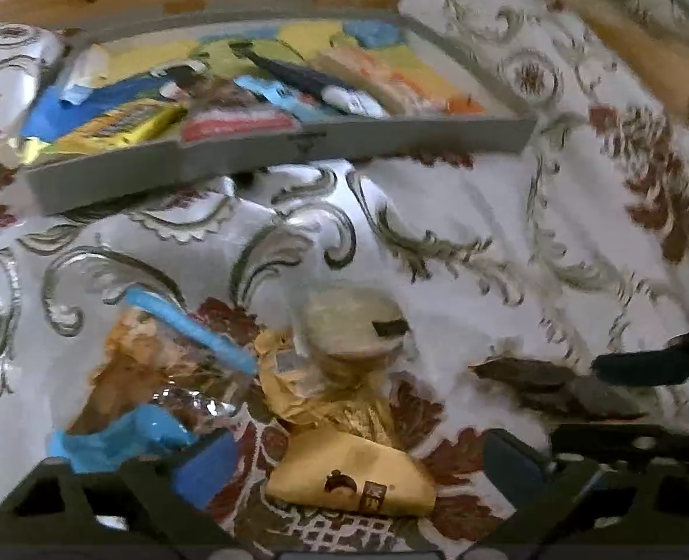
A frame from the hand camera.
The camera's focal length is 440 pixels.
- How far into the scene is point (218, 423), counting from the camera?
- 17.1 cm
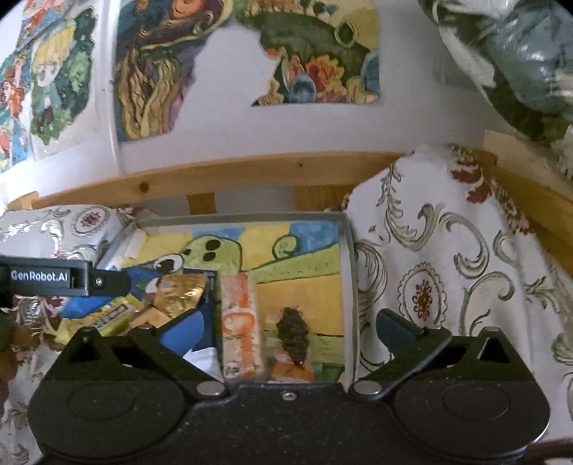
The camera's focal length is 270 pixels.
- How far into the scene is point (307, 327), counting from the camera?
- 26.0 cm
